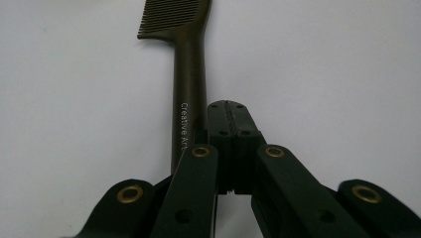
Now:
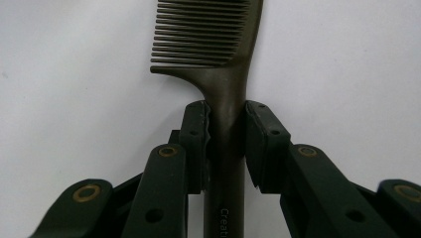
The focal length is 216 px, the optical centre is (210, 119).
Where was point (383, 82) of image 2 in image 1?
[318, 52]
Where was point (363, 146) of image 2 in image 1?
[305, 93]
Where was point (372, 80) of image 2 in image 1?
[310, 50]
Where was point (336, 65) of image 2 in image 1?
[281, 39]
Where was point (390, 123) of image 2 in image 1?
[327, 79]
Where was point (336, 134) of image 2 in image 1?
[281, 82]
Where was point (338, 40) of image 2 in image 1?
[282, 25]
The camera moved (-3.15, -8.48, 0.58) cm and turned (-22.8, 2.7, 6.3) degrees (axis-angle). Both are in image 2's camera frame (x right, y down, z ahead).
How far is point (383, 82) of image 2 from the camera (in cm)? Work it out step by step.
Match in image 1: (318, 52)
Lens distortion: small
With the camera's turn undone = (318, 52) rotated by (22.8, -2.7, -6.3) degrees = (316, -74)
Shift in y = -74 - 82 = -156 px
Pixels from centre = -74 - 119 = -193 px
Depth = (focal length × move down - pixels from centre × move ahead) / shift = (216 × (-8.48) - (-193) × 0.58) / (-156) = (-1831.68 - (-111.94)) / (-156) = -1719.74 / (-156) = 11.0 cm
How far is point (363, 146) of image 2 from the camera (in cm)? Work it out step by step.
Match in image 1: (305, 93)
Lens distortion: small
With the camera's turn undone = (305, 93) rotated by (22.8, -2.7, -6.3) degrees = (297, -14)
Shift in y = -14 - 146 = -160 px
Pixels from centre = -14 - 119 = -133 px
Depth = (focal length × move down - pixels from centre × move ahead) / shift = (216 × (-8.48) - (-133) × 0.58) / (-160) = (-1831.68 - (-77.14)) / (-160) = -1754.54 / (-160) = 11.0 cm
